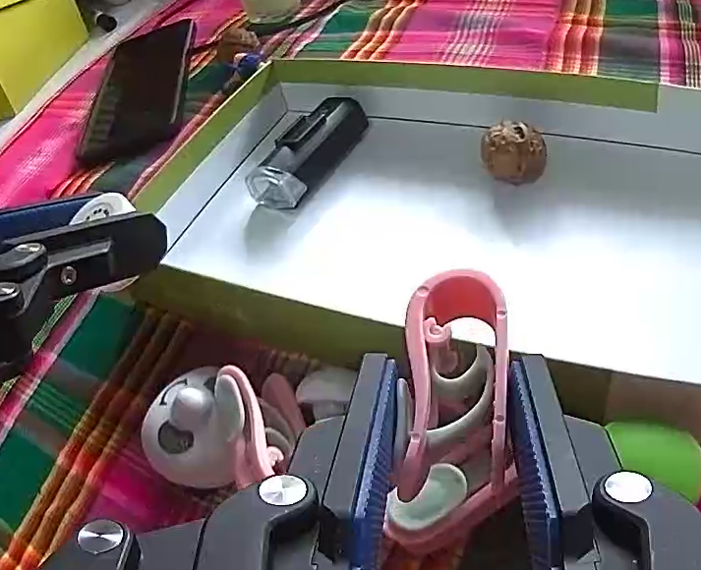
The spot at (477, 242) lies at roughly 23.8 centimeters from the camera.
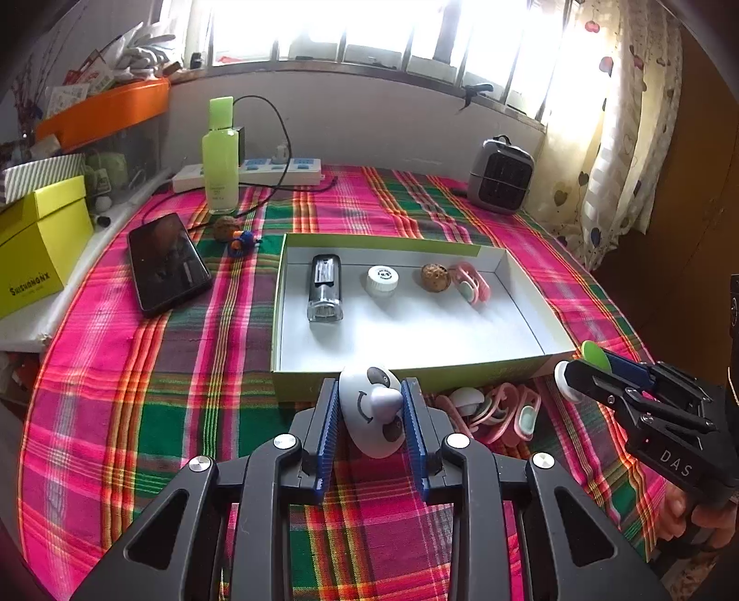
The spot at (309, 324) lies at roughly 21.8 centimeters from the camera.
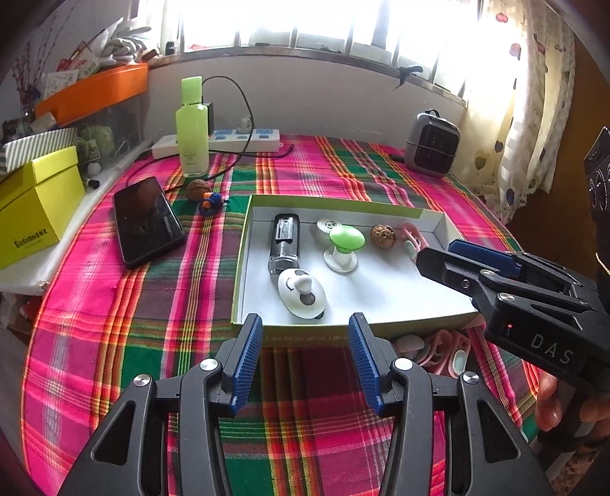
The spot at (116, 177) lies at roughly 31.6 centimeters from the camera.
